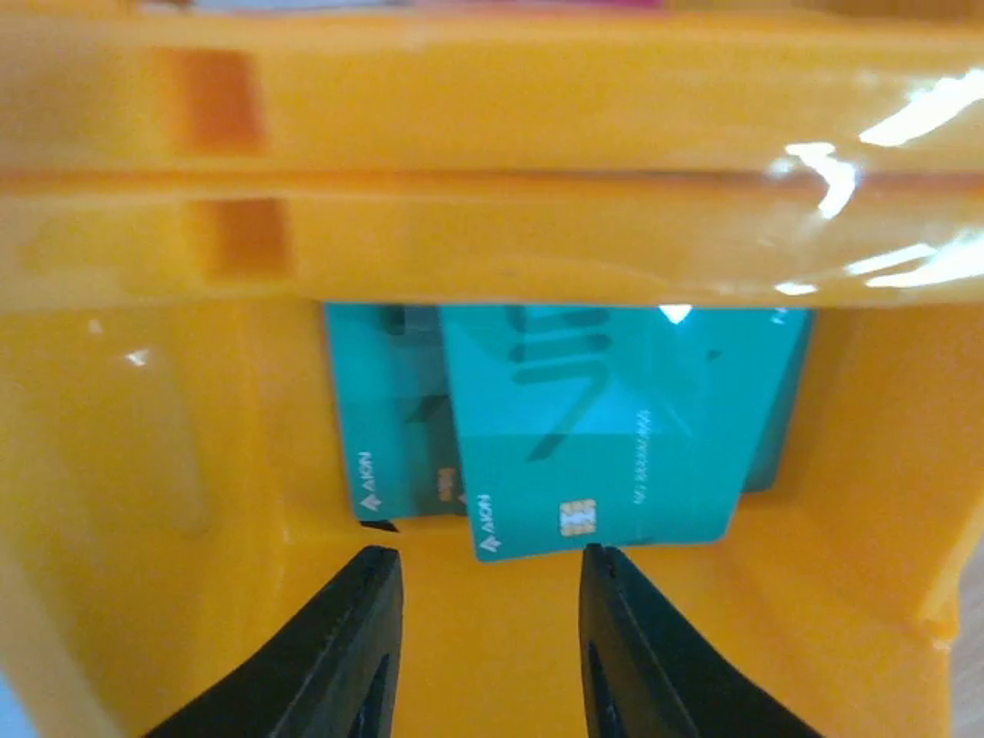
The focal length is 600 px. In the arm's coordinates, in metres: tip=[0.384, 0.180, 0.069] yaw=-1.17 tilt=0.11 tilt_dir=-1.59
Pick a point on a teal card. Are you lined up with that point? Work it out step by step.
Teal card: at (388, 346)
Spot straight below the gripper: (475, 440)
Gap right in the image ≈ -0.018 m
Gap up in the image ≈ 0.017 m
Image right, in the arm's axes = (cos(yaw), sin(yaw)) = (cos(-1.17), sin(-1.17)) = (0.390, -0.921)
Image up, in the arm's axes = (-sin(yaw), cos(yaw)) = (0.921, 0.390)
Move = gap right × image right + gap up × image up = -0.018 × (0.390, -0.921) + 0.017 × (0.921, 0.390) = (0.009, 0.023) m
New position = tip + move = (0.384, 0.180) + (0.009, 0.023) = (0.393, 0.203) m
Length of the move = √(0.009² + 0.023²) = 0.025 m
Lined up (within 0.02 m)? 0.025 ≥ 0.02, so no
